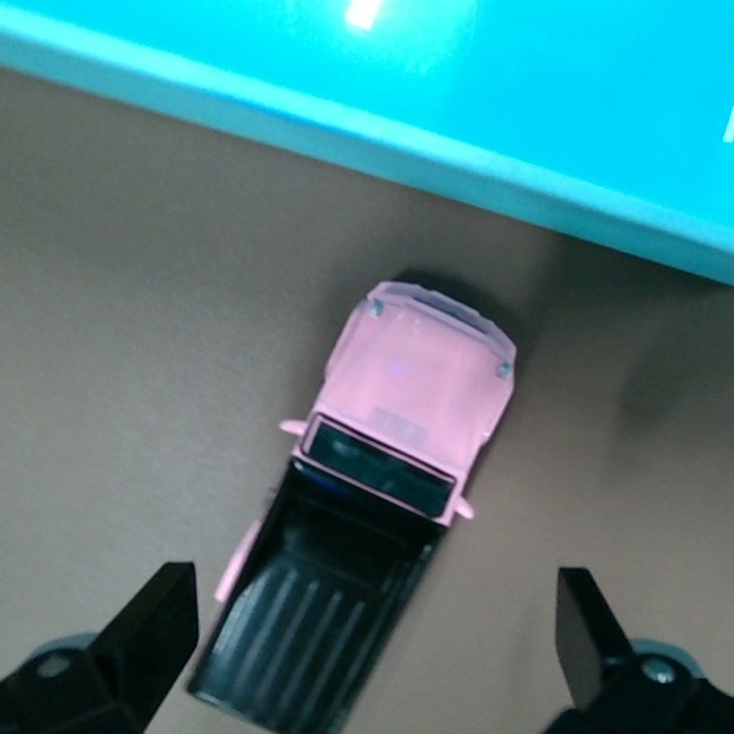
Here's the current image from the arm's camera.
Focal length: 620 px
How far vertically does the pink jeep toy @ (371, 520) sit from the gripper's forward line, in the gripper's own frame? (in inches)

That's 0.7 inches up, gripper frame.

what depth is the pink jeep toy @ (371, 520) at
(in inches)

Maybe 6.3 inches.

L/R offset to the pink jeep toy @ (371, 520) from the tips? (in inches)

My estimate is 0.1 inches left.

